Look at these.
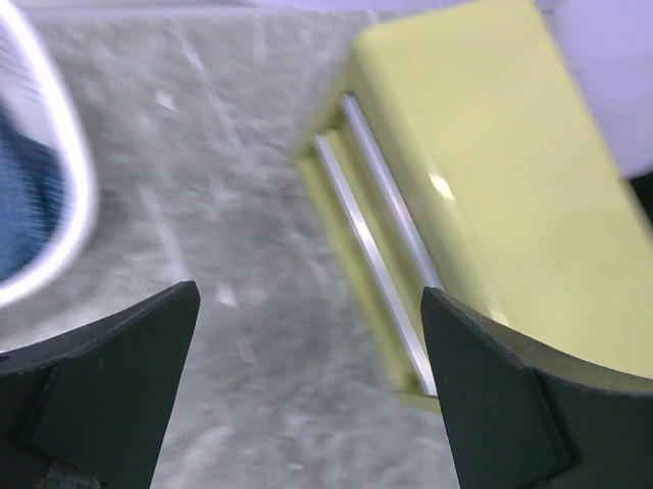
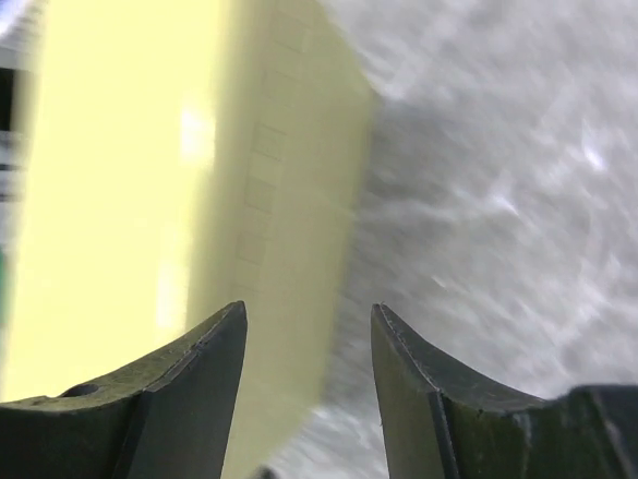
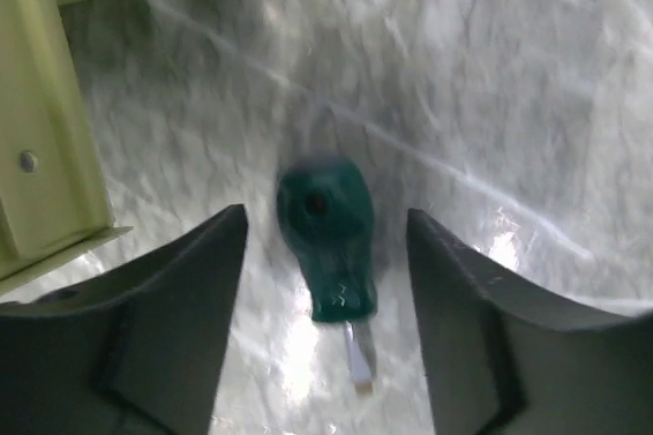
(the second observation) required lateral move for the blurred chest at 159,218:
left
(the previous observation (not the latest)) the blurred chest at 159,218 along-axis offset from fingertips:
57 mm
